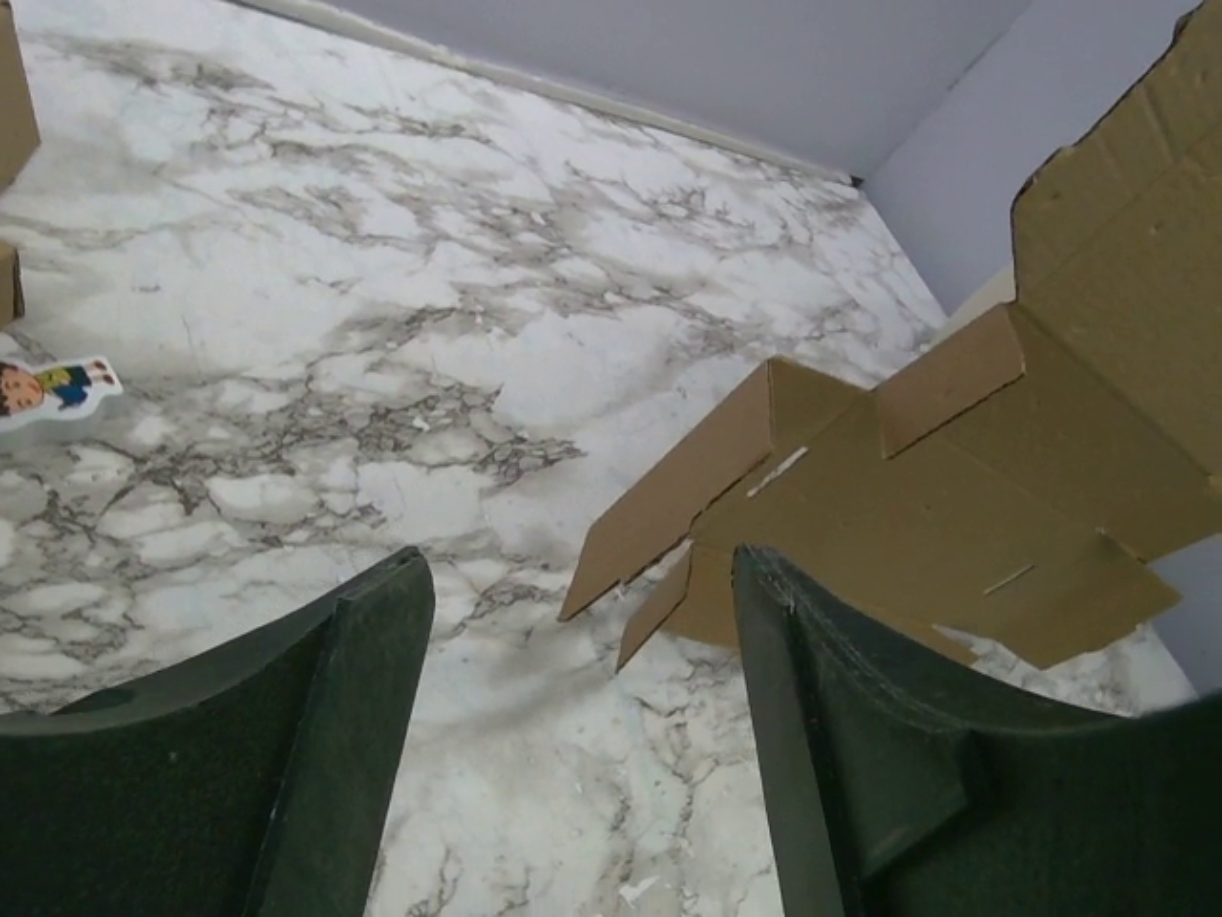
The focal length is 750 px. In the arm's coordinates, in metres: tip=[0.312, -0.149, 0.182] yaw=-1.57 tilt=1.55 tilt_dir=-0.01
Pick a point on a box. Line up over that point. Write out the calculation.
Box: pixel (995, 495)
Where the gripper would land: (349, 779)
Error right in the image ≈ 0.196 m
Error up in the image ≈ 0.098 m
Image right, in the arm's axes = (cos(yaw), sin(yaw)) = (cos(-1.57), sin(-1.57)) = (0.001, -1.000)
Image up, in the arm's axes = (-sin(yaw), cos(yaw)) = (1.000, 0.001)
Move = error right × image right + error up × image up = 0.196 × (0.001, -1.000) + 0.098 × (1.000, 0.001) = (0.098, -0.196) m
Target = tip + move = (0.312, -0.149) + (0.098, -0.196) = (0.410, -0.345) m
Distance to move = √(0.098² + (-0.196)²) = 0.219 m
Lined up before moving (within 0.02 m)? 0.219 ≥ 0.02, so no
